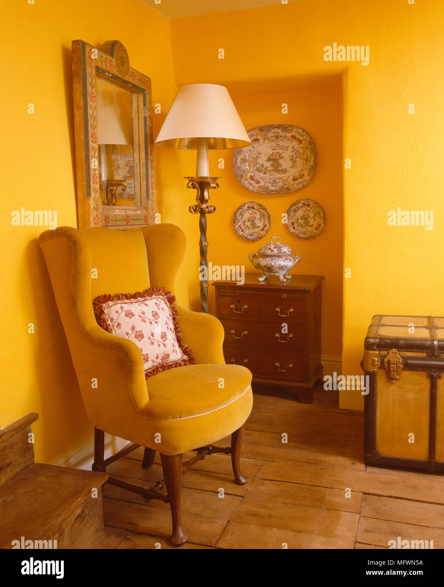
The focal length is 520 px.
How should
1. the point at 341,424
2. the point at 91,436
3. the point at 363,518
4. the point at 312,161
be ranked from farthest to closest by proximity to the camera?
the point at 312,161 → the point at 341,424 → the point at 91,436 → the point at 363,518

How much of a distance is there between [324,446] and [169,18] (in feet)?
9.25

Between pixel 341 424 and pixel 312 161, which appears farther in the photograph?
pixel 312 161

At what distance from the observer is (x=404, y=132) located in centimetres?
295

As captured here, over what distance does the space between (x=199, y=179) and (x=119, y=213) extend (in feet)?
1.81

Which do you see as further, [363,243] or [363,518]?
[363,243]

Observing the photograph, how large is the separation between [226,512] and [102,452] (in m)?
0.61

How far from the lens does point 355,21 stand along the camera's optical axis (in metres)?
2.97

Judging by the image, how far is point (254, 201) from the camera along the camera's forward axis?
382cm

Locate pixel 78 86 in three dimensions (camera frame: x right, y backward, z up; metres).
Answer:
(-0.65, -2.36, 0.94)

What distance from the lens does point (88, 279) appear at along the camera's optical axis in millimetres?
2133

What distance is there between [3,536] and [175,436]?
2.09 feet

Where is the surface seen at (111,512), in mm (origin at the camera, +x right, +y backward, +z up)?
(-467, -2188, -930)

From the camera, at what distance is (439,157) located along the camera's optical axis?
2.91 metres

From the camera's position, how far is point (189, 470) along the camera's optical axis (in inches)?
101

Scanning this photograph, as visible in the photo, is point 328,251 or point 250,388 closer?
point 250,388

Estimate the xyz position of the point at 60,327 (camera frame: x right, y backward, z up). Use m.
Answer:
(-0.74, -2.37, -0.16)

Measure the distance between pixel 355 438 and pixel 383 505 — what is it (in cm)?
67

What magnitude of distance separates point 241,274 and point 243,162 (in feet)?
2.68

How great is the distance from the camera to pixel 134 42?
117 inches

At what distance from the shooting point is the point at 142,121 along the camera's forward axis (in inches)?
116

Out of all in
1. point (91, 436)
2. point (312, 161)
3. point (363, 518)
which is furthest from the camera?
point (312, 161)

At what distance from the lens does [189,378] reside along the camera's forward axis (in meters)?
2.19
